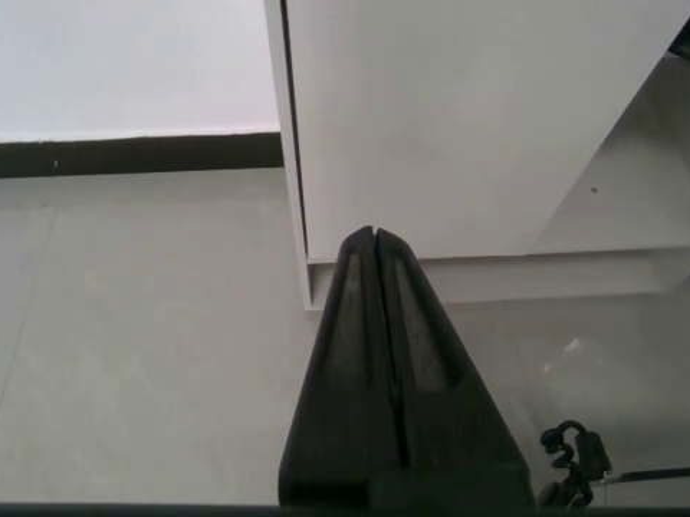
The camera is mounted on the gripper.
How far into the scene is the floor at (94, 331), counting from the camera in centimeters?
62.9 centimeters
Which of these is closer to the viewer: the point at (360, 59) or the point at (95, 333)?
the point at (360, 59)
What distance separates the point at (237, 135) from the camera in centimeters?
72.0 centimeters
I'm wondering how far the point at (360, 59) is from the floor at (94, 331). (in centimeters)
52.1 centimeters
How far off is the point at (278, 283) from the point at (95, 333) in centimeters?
25.6 centimeters
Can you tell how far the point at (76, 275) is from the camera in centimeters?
67.0 centimeters
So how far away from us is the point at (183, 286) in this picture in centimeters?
66.8 centimeters
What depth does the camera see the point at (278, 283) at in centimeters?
67.8 centimeters
